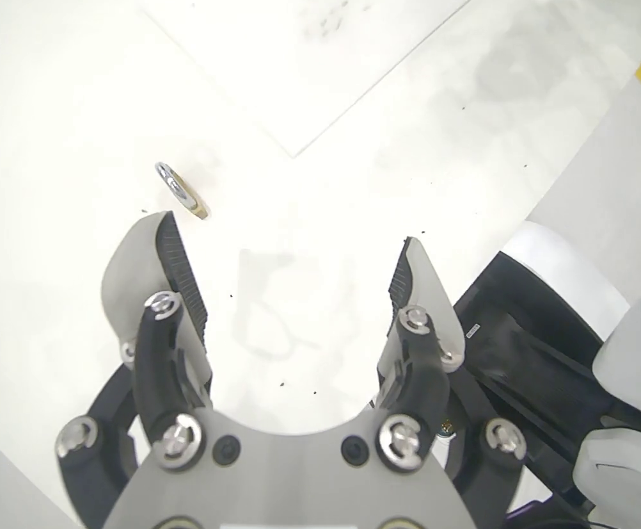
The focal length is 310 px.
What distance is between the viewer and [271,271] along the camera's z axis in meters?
0.263

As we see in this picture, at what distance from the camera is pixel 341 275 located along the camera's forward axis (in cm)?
27.6

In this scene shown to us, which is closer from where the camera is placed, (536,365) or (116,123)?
(116,123)

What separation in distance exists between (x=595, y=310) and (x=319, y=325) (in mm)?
741

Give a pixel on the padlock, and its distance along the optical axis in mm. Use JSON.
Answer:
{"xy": [184, 193], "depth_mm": 207}

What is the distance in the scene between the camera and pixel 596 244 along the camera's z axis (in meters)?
1.219

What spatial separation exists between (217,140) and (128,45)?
0.114 meters

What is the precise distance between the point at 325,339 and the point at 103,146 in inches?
9.84

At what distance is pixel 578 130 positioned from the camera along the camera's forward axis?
1.067ft

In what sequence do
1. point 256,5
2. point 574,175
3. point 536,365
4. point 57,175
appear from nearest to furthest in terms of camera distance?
point 57,175, point 256,5, point 536,365, point 574,175

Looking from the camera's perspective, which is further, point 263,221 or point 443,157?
point 443,157

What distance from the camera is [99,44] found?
8.83 inches

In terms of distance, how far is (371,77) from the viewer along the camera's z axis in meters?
0.274

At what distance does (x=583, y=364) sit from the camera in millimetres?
667

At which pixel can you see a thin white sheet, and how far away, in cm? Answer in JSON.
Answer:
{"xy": [309, 30], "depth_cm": 26.0}

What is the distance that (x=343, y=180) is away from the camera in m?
0.273

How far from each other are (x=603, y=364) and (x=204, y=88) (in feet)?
1.651

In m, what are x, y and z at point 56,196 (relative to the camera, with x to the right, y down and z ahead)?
(-0.216, -0.055, 0.223)

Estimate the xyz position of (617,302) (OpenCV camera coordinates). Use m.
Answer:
(0.686, 0.090, 0.721)
